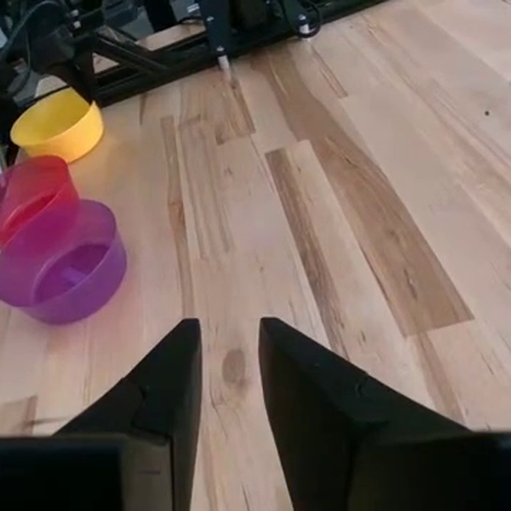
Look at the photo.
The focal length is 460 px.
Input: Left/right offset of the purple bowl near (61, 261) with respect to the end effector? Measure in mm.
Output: 139 millimeters left
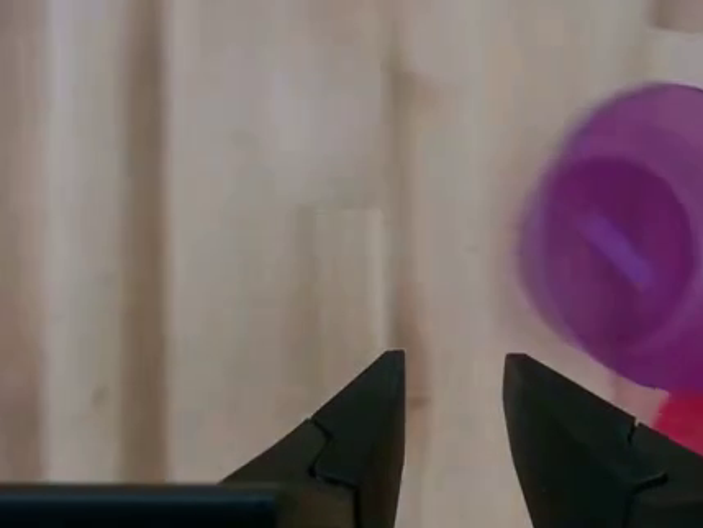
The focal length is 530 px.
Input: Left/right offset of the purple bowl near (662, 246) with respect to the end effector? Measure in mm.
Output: 111 millimeters right
